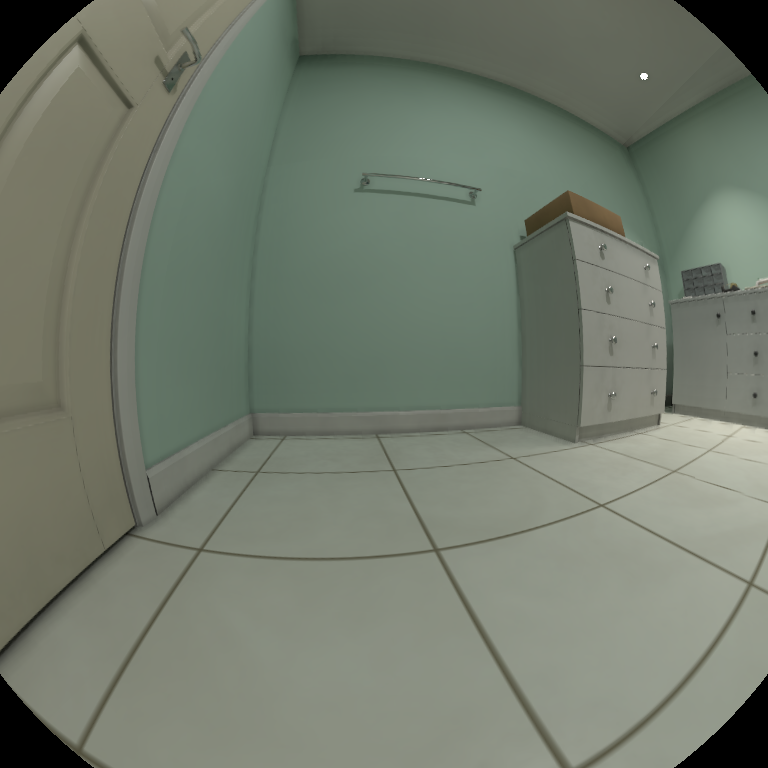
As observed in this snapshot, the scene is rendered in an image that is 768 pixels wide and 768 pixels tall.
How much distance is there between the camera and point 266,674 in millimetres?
168

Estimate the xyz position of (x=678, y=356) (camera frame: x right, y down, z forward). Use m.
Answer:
(2.036, -0.190, 1.258)

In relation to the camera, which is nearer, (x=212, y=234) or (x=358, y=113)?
(x=212, y=234)

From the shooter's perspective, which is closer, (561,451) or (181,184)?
(181,184)

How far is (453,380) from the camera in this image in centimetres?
131.4

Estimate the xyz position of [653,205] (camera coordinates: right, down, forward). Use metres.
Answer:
(2.482, -1.644, 1.463)

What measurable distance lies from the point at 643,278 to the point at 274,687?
183.3cm

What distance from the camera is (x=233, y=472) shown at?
29.09 inches

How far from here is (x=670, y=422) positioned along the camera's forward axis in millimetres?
1097

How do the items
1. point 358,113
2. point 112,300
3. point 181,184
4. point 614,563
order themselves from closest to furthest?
point 614,563 < point 112,300 < point 181,184 < point 358,113

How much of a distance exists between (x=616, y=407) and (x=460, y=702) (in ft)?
4.161

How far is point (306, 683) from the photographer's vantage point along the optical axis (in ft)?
0.545

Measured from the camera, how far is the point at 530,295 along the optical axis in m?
1.245

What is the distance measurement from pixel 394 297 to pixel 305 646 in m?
1.242

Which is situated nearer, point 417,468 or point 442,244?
point 417,468

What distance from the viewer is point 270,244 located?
1.156m

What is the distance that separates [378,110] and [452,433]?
1.861 metres

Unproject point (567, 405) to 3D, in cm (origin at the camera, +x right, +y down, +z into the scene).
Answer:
(75.1, 8.8, 102.3)

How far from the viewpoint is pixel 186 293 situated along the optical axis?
0.616m

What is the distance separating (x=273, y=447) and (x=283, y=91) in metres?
1.984

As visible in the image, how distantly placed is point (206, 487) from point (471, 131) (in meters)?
2.169

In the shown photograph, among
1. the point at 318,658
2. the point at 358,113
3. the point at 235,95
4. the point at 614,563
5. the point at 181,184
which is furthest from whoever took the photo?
the point at 358,113

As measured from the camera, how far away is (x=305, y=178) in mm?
1152
